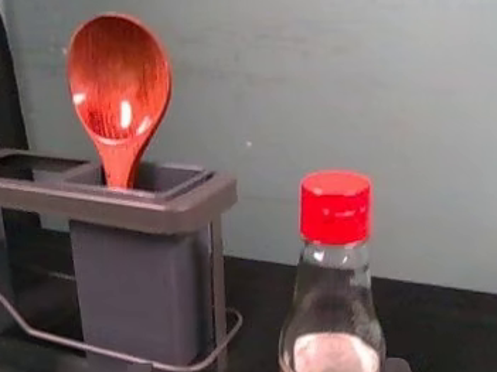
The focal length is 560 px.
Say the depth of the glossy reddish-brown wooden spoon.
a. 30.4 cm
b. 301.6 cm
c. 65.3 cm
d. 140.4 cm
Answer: a.
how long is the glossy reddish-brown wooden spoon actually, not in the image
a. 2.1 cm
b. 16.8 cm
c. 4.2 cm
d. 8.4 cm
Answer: d.
